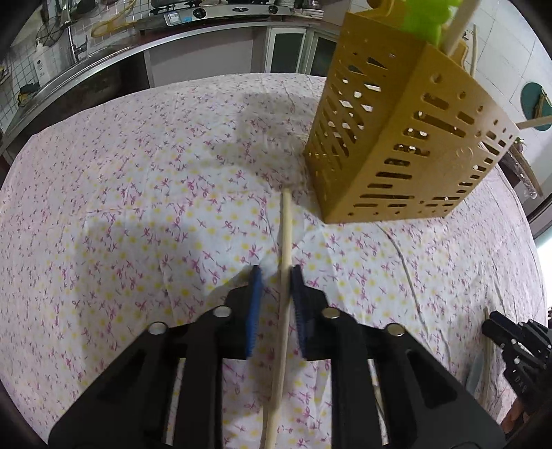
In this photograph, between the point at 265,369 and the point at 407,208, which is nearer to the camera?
the point at 265,369

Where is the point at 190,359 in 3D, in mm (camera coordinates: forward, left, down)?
(53, 27, 44)

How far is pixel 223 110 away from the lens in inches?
7.73

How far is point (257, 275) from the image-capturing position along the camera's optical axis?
4.35 inches

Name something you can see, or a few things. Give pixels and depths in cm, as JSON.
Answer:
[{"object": "holder", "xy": [396, 137], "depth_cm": 8.5}]

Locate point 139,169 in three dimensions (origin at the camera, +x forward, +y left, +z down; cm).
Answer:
(14.7, 11.3, -4.2)

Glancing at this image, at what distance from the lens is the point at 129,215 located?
0.127 meters

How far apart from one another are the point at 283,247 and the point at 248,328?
6.8 cm

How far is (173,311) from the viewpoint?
10.4 cm

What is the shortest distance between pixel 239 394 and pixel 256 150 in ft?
0.576

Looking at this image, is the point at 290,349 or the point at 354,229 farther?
the point at 354,229

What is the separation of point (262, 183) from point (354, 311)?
0.360 feet

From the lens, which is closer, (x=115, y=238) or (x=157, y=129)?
(x=115, y=238)

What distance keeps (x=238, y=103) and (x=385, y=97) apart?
0.175 metres

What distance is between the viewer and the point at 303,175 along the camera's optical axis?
0.548ft

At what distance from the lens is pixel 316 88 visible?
0.253 metres

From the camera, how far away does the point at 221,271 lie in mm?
121

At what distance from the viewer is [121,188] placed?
13.6 cm
